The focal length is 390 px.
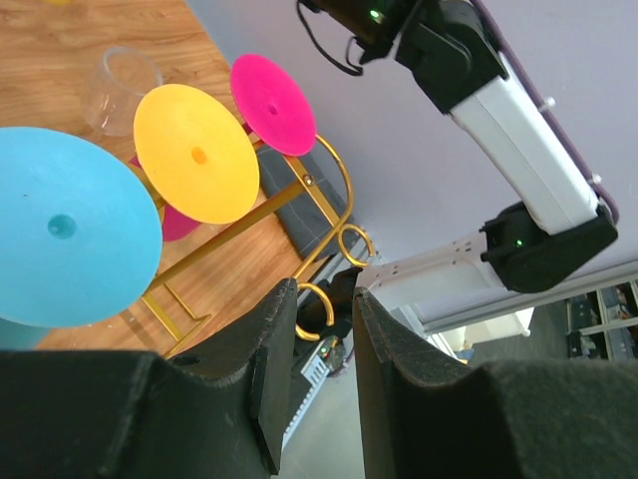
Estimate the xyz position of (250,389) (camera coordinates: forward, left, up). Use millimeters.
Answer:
(65, 12, -25)

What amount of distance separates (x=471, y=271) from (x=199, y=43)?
66.6 cm

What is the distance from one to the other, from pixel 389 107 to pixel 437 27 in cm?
47.7

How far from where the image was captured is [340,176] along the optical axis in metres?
0.850

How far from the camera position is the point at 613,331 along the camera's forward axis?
4.384 m

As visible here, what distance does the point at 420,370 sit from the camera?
7.1 centimetres

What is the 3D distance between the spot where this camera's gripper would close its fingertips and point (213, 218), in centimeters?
7.5

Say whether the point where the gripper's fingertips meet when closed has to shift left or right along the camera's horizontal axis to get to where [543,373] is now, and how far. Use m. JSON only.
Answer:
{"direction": "right", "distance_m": 0.020}

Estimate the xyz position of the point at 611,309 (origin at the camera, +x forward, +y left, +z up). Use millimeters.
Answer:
(4673, -3483, -811)

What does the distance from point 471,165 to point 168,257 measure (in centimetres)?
55.2

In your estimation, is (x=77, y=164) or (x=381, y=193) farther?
(x=381, y=193)

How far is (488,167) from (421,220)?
17.5 cm

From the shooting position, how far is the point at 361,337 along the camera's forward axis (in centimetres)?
11.0

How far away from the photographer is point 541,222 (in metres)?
0.392

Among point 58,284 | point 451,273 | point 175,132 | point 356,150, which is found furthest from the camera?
point 356,150

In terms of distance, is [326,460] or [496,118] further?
[326,460]

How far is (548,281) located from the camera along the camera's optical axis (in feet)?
1.403

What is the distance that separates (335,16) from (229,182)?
190 mm

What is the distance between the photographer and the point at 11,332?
18.2 centimetres

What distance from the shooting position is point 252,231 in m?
0.670

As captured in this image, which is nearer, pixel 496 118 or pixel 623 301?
pixel 496 118

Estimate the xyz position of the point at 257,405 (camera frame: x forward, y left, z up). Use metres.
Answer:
(0.071, 0.012, -0.030)

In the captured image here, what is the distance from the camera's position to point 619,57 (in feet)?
1.847

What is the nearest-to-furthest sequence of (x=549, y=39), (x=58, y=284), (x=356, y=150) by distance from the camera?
(x=58, y=284) < (x=549, y=39) < (x=356, y=150)

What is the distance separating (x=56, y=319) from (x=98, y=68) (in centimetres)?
34.7

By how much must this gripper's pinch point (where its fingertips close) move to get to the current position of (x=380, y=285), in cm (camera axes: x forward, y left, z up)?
(38.9, -7.7, -4.0)

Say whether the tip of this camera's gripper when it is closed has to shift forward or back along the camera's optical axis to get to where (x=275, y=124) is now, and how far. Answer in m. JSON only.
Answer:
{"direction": "forward", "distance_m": 0.110}
